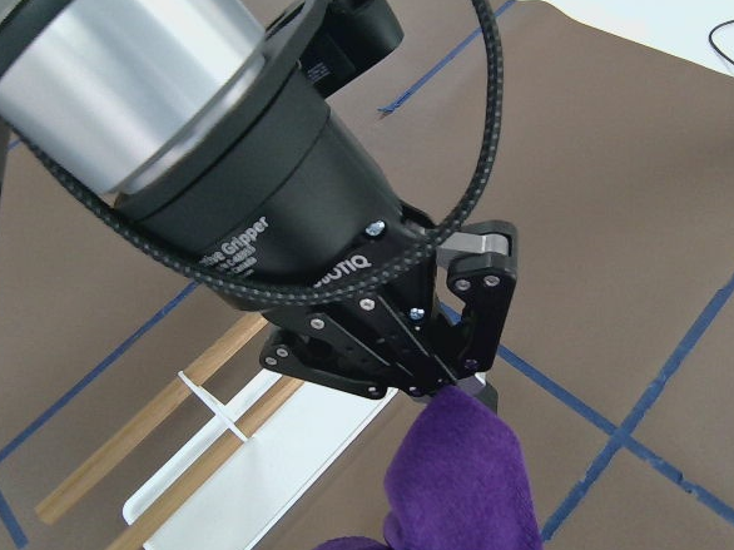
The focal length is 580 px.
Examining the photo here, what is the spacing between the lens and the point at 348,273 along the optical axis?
0.555 ft

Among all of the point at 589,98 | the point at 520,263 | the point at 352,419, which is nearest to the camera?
the point at 352,419

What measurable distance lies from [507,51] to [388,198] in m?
0.609

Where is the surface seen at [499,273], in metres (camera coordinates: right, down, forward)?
(0.042, 0.000, 0.186)

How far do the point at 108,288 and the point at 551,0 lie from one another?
67.6cm

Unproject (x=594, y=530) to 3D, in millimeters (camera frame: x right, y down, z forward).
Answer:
(165, 186, 421)

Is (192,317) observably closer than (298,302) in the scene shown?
No

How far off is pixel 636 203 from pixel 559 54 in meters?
0.233

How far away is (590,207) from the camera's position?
0.566 m

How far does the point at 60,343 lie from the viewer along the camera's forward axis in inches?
24.01

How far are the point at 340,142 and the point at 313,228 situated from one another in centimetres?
2.5

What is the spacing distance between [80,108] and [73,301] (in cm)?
56.9

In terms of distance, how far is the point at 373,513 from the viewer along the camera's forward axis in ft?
1.500

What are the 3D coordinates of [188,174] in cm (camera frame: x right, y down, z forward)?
(-4.5, -2.5, 14.6)

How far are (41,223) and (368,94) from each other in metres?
0.433

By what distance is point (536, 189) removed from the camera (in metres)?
0.590

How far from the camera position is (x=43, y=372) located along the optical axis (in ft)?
1.948

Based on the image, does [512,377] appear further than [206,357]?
Yes

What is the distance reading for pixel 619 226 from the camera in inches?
21.61

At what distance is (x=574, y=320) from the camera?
1.669 feet

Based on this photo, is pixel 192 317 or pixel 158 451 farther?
pixel 192 317

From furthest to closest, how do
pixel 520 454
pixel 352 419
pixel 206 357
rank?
1. pixel 352 419
2. pixel 206 357
3. pixel 520 454

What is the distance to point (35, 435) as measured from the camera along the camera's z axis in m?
0.558
